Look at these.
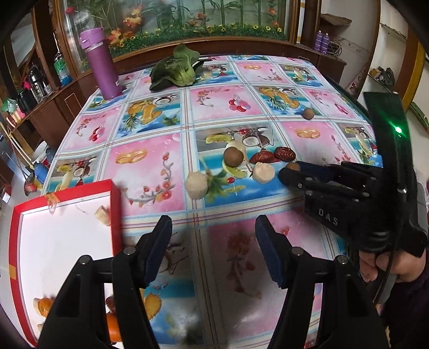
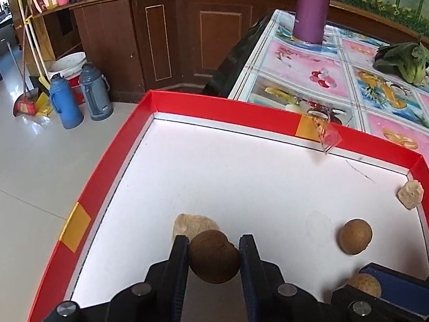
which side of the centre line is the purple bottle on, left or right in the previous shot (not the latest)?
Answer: left
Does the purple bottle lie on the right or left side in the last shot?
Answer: right
